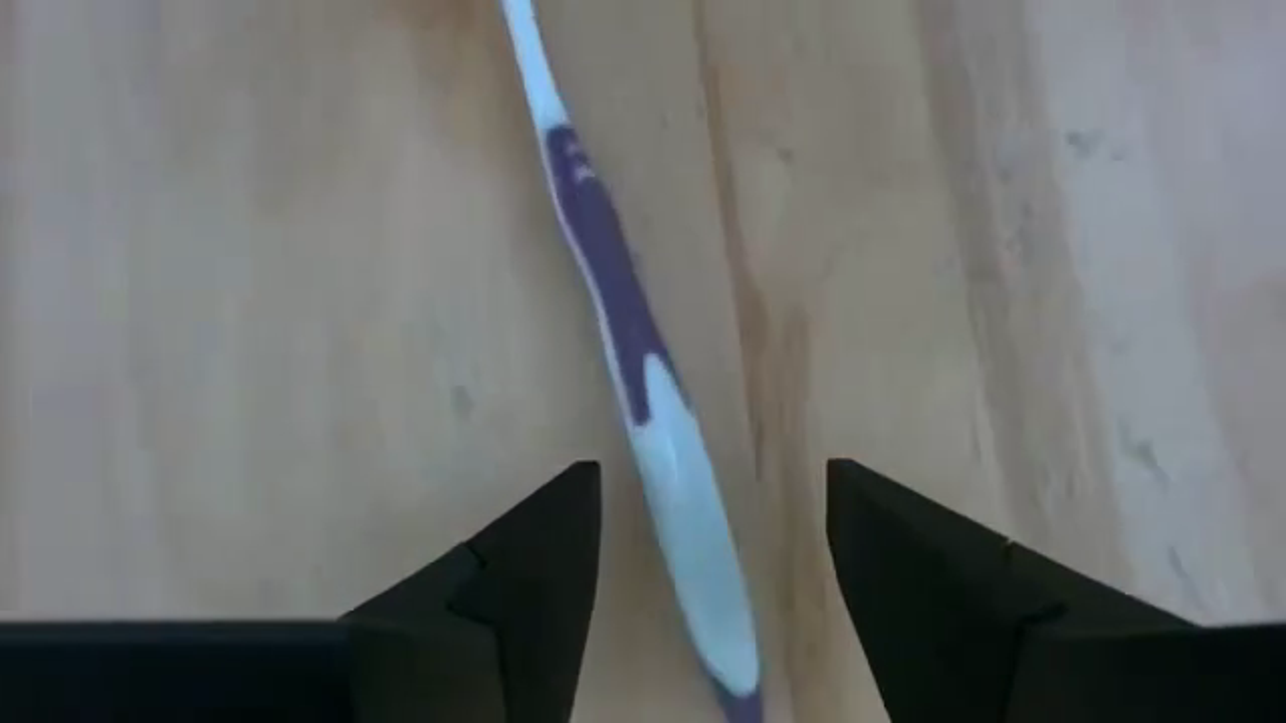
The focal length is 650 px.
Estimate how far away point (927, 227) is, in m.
0.127
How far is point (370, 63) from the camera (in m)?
0.129
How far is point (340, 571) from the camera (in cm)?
11.7
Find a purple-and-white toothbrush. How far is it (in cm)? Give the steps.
Location: (668, 442)
Edge pixels: (609, 367), (666, 350)
Size in pixels = √((666 - 609)² + (367 - 350)²) = 59 px
Real size ≈ 1.1 cm
Distance = focal length · real size / size in pixels = 650 · 1.1 / 59 = 12.1 cm
